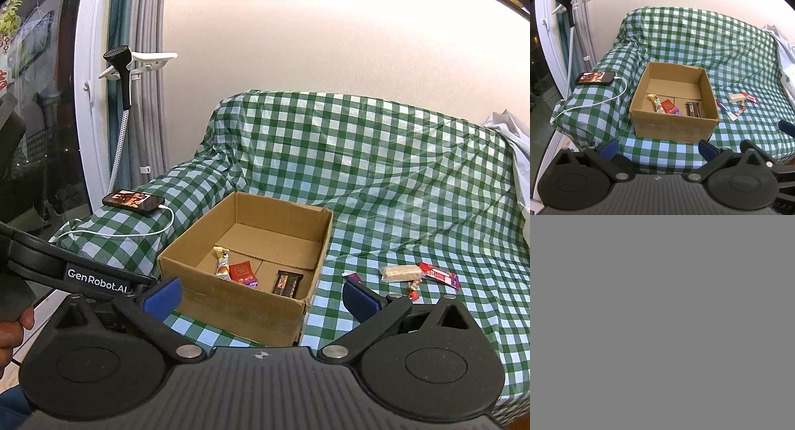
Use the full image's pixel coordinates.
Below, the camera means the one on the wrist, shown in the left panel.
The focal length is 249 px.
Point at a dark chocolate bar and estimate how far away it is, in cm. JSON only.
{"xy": [288, 283], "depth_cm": 49.7}
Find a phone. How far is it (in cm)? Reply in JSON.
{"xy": [134, 200], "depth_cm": 52.7}
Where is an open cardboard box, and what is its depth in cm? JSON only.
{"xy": [239, 308], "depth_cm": 39.0}
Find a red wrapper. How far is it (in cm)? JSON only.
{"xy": [439, 275], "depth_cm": 53.7}
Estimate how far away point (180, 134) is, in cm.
112.7
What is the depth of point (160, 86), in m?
1.008
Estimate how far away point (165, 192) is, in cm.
60.4
